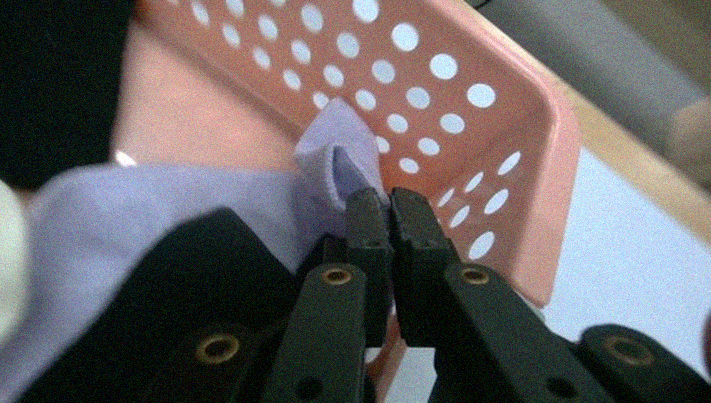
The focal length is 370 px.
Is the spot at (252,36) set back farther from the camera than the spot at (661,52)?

no

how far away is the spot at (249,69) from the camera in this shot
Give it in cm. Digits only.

15.5

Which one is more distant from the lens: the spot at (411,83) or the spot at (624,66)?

spot at (624,66)

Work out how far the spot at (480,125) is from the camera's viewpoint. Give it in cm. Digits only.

12.2

